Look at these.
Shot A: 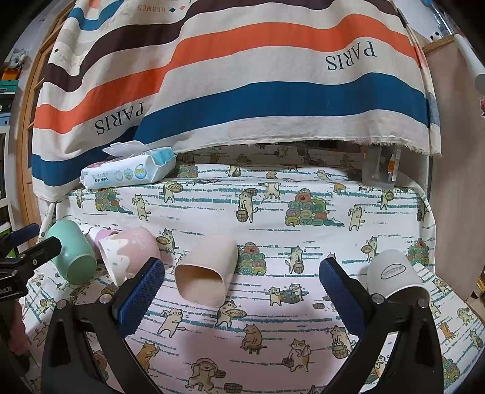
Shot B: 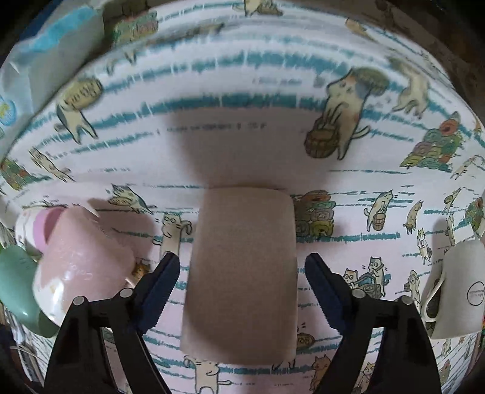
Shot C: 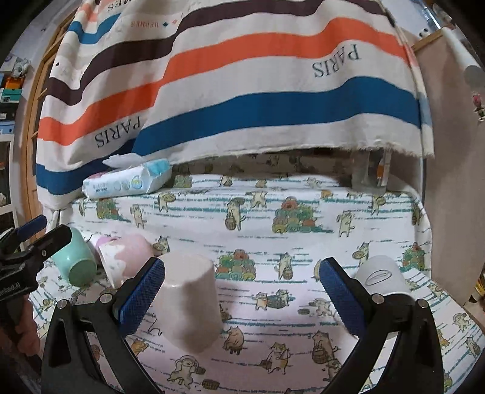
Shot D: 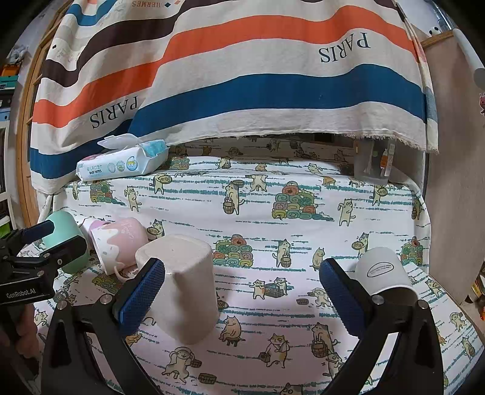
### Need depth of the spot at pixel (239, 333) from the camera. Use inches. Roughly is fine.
7

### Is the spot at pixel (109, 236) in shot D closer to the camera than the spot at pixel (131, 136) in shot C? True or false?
True

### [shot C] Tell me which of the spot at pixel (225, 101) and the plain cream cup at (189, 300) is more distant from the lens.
spot at pixel (225, 101)

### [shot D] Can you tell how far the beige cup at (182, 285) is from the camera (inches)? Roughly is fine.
5

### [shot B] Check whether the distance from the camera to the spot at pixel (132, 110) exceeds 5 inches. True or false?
False

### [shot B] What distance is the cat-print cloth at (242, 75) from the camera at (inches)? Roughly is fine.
2

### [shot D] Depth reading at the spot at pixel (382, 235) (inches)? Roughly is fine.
11

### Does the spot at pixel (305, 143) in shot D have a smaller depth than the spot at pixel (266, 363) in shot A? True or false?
False

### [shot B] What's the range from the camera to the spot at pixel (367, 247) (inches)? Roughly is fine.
6

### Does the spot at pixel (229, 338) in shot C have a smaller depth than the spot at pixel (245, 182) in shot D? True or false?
True

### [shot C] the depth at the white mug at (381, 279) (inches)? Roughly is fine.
6

